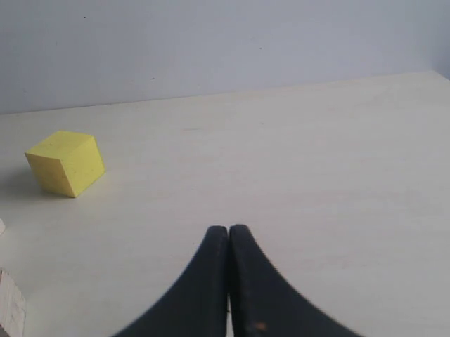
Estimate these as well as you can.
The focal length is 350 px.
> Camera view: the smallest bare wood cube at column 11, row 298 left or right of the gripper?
To reach the smallest bare wood cube at column 11, row 298, the hand has to go left.
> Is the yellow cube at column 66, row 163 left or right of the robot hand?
With respect to the fingers, the yellow cube at column 66, row 163 is located on the left.
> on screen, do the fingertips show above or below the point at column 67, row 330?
The fingertips appear above the point at column 67, row 330 in the 2D image.
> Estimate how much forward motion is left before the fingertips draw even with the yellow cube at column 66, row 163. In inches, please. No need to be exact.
The forward offset of the yellow cube at column 66, row 163 from the gripper's fingertips along the tool axis is 12 in.
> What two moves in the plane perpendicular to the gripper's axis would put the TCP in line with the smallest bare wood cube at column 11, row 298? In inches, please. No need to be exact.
The sideways and vertical offset from the gripper's axis to the smallest bare wood cube at column 11, row 298 is 7 in to the left and 6 in down.
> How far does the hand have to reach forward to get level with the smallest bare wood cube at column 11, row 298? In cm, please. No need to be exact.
To be level with the smallest bare wood cube at column 11, row 298, the gripper must still advance 13 cm.
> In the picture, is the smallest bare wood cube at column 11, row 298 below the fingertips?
Yes.
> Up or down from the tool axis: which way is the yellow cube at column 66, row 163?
In the end effector's frame, pointing straight at the yellow cube at column 66, row 163 requires the gripper to move down.
